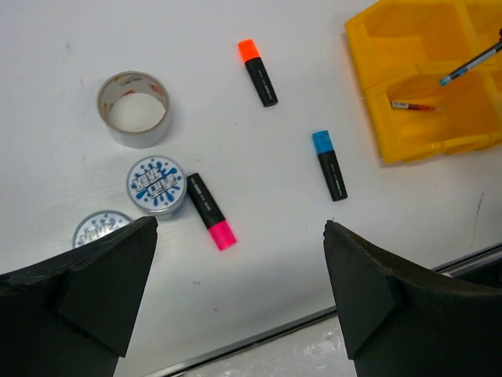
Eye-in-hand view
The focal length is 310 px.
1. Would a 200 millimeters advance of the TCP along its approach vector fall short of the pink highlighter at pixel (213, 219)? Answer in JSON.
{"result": false}
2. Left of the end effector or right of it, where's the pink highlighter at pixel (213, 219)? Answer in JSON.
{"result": "left"}
